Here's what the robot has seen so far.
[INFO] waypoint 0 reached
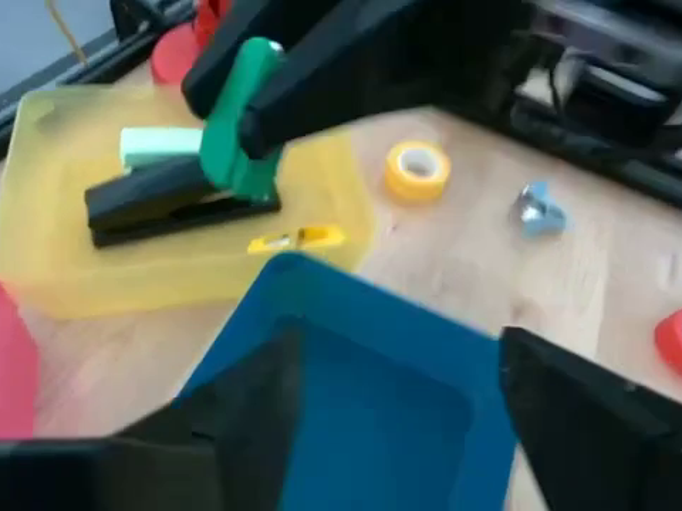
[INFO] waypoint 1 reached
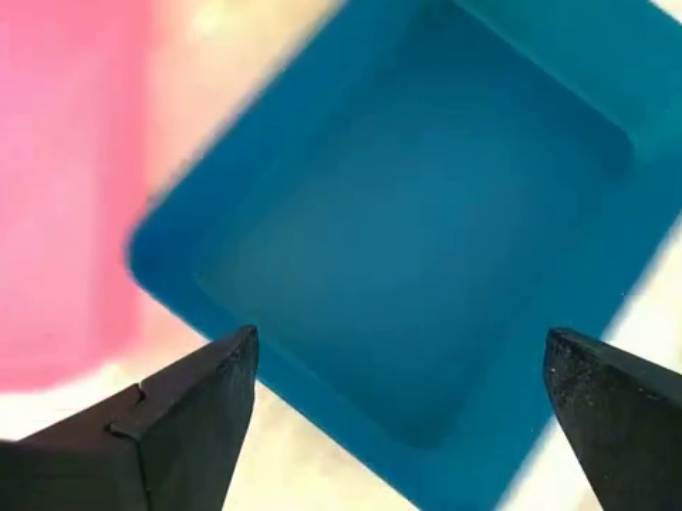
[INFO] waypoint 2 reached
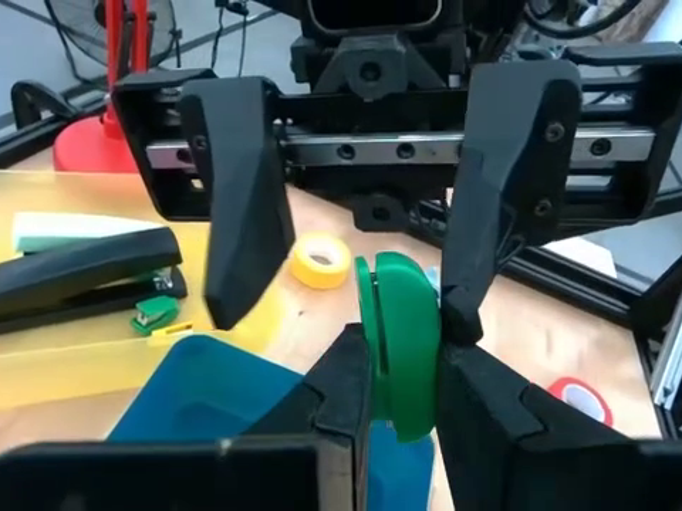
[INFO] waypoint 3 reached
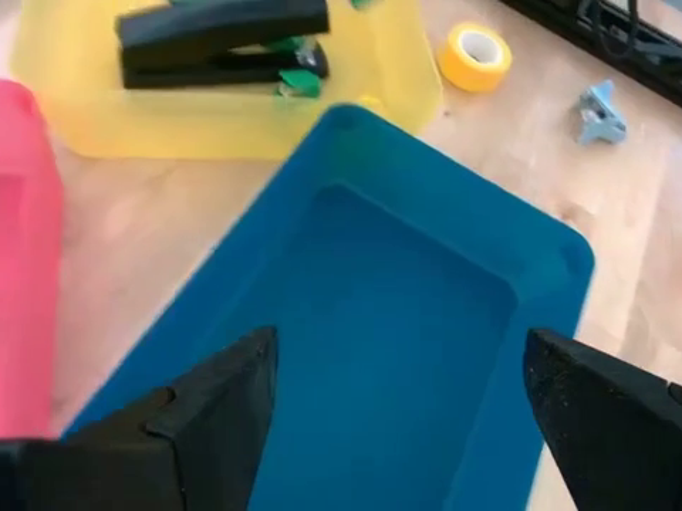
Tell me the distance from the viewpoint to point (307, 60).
36.5 centimeters
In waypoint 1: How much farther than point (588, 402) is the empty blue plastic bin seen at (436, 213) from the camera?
18.0 centimeters
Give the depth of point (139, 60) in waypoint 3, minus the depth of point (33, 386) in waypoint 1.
7.8 centimeters
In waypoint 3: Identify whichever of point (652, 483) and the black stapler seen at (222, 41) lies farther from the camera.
The black stapler seen at (222, 41)
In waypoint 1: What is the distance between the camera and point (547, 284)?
26.2 centimeters
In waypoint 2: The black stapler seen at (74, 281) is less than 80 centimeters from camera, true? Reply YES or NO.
YES
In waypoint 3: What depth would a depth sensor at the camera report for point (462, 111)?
39.8 centimeters
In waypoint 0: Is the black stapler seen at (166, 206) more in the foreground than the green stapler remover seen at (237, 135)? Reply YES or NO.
NO
